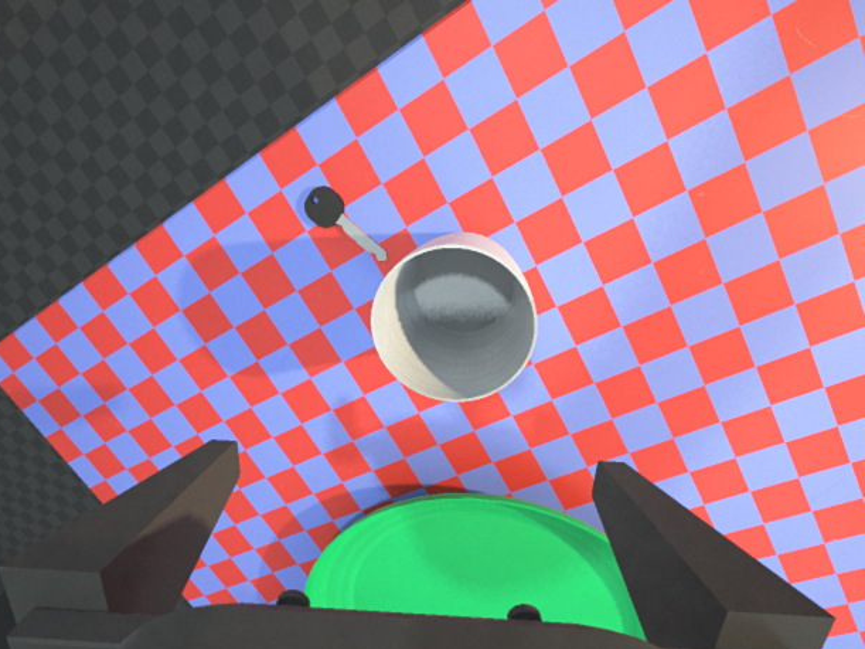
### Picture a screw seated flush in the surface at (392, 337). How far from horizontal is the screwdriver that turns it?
Roughly 3 degrees.

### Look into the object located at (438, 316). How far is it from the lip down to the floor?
Roughly 0.07 m.

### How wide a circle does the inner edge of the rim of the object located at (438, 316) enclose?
Roughly 0.06 m.

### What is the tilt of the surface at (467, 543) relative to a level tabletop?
Roughly 0 degrees.

